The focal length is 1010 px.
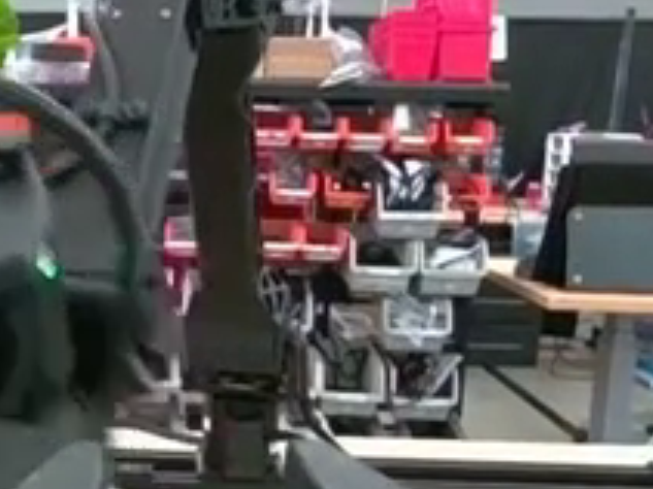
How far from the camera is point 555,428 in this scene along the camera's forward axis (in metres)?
3.730

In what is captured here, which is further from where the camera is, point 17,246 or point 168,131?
point 168,131

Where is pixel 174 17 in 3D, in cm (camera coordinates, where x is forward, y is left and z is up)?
(46.6, 7.1, 10.5)

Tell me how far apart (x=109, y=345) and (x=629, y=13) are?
208.59 inches

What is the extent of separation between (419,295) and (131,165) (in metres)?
2.005

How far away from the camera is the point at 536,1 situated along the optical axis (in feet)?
17.578

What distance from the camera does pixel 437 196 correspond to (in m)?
2.398

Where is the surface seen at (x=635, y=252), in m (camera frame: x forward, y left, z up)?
(2.422, -0.658, -0.023)

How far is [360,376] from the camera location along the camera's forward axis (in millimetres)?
2459

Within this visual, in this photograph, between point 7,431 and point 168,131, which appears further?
point 168,131

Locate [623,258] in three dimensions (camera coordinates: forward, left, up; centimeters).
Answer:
(241.7, -63.1, -3.7)

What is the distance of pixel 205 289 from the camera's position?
26.79 inches

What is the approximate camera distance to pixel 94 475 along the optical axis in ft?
0.301

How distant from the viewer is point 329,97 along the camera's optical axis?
234.4cm

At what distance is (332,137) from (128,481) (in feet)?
5.593

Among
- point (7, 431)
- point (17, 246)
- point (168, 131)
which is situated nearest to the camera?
point (7, 431)

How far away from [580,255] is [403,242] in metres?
0.380

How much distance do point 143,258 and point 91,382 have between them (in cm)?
5.0

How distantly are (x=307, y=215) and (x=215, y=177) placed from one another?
5.821ft

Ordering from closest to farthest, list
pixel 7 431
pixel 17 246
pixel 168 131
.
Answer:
1. pixel 7 431
2. pixel 17 246
3. pixel 168 131

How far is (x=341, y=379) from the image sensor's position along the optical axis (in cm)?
244.9

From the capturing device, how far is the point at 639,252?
242.3cm
